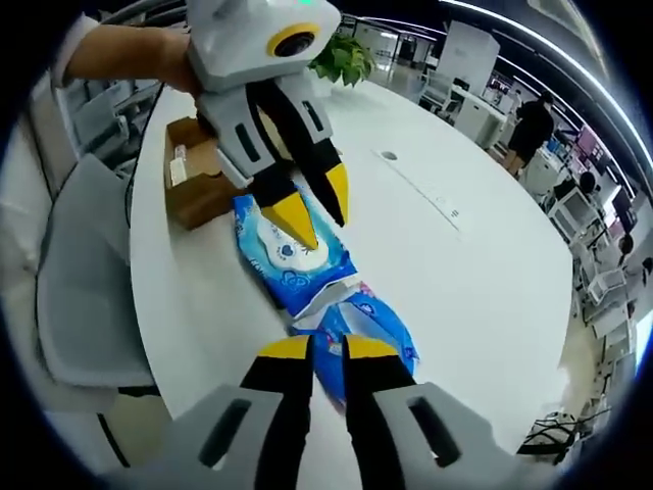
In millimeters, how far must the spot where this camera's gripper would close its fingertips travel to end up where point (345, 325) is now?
76

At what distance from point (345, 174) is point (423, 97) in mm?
3527

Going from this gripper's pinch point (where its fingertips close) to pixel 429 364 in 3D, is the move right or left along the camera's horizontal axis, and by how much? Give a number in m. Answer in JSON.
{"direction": "right", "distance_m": 0.124}

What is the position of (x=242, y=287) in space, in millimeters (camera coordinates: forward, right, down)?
(264, -112, 61)

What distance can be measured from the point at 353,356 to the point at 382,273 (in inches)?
9.09

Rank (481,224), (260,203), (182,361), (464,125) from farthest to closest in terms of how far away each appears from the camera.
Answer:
(464,125) → (481,224) → (182,361) → (260,203)

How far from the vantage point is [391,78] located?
154.74 inches

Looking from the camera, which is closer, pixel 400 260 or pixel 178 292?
pixel 178 292

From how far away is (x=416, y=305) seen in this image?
27.8 centimetres

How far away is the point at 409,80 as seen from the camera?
361.2 cm

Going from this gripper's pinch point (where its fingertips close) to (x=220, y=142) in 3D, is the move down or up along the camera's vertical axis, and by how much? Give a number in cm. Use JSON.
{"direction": "up", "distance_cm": 11.1}

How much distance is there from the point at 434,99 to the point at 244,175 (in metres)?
3.462

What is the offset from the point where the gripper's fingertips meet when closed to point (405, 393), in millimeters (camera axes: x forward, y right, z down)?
(-75, 14, -7)

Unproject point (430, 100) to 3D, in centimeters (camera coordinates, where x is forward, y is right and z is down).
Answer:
(245.0, 154.8, -211.9)

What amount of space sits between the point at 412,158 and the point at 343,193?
44.1 cm

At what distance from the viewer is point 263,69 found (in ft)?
0.298

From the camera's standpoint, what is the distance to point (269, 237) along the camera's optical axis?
0.271m

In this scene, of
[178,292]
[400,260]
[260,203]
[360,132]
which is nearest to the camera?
[260,203]

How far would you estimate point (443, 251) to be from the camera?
340 mm

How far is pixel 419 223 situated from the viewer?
37.1 cm

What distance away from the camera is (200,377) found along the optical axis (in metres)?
0.187

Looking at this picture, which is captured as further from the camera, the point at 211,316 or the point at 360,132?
the point at 360,132

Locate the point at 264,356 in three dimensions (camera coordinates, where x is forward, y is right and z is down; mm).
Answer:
(84, -28, 52)

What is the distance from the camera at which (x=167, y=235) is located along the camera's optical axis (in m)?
0.291

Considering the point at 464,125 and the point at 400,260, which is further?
the point at 464,125

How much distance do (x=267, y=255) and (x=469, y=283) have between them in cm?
33.0

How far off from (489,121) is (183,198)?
3288mm
